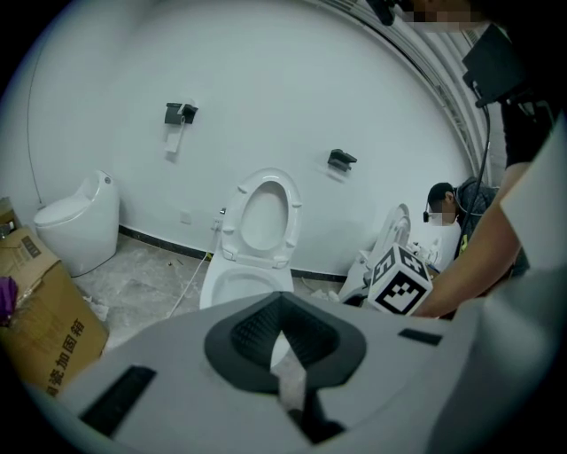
pixel (261, 213) depth estimate: 0.64 m
pixel (231, 223) depth estimate: 0.56 m
pixel (391, 300) depth estimate: 0.13 m
pixel (283, 145) depth estimate: 0.81 m
pixel (328, 256) depth estimate: 1.20 m
pixel (179, 304) depth estimate: 0.62 m
pixel (379, 280) range from camera: 0.15 m
line length pixel (283, 145) to pixel (179, 304): 1.21 m
